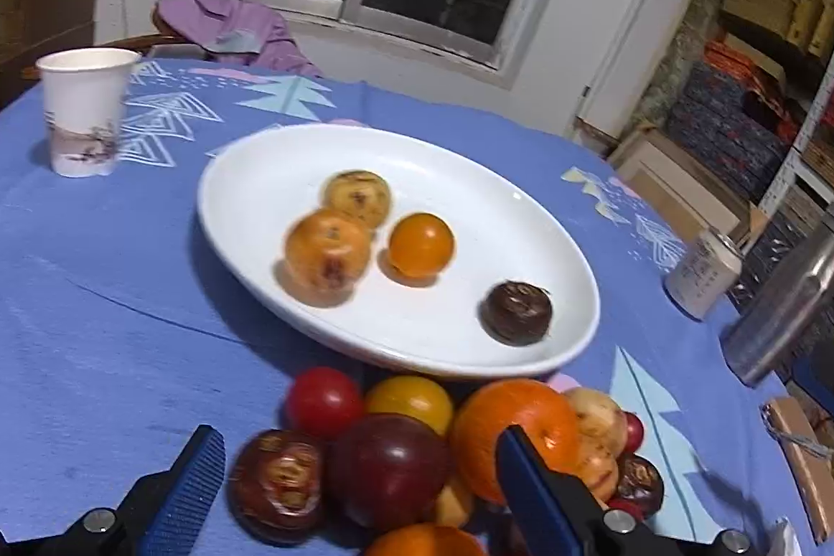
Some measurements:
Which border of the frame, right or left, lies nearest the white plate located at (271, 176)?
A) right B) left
B) left
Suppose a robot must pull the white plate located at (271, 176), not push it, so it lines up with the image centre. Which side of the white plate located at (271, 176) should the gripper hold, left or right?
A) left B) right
B) right
